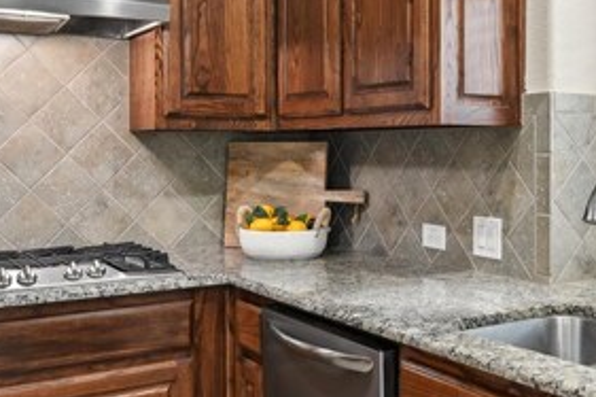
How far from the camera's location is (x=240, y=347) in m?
2.53

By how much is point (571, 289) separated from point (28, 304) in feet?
4.75

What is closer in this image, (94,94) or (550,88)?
(550,88)

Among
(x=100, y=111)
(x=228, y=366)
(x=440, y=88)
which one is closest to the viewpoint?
(x=440, y=88)

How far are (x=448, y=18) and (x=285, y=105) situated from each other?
89 cm

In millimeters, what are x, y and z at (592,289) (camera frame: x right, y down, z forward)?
(794, 247, 2172)

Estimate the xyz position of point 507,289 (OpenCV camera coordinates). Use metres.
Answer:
(0.57, 0.25, 2.20)

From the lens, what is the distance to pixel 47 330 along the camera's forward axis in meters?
2.35

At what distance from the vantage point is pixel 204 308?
2.55m

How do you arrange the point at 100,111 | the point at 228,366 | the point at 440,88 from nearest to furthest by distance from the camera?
1. the point at 440,88
2. the point at 228,366
3. the point at 100,111

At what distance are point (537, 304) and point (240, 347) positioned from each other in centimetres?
94

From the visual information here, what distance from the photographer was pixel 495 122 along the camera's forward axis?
2.29 m

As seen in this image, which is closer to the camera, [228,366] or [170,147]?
[228,366]

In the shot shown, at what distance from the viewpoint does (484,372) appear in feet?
5.30

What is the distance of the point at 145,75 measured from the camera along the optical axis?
2898 millimetres

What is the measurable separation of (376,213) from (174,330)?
86 cm

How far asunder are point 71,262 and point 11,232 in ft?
1.27

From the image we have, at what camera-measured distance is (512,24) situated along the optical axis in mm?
2298

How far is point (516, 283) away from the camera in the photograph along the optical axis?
89.9 inches

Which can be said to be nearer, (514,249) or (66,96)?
(514,249)

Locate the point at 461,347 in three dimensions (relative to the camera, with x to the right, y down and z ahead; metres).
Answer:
(0.33, 0.29, 1.64)

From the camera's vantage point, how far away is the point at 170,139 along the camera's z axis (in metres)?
3.16

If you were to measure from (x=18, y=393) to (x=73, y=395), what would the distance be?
0.47 feet
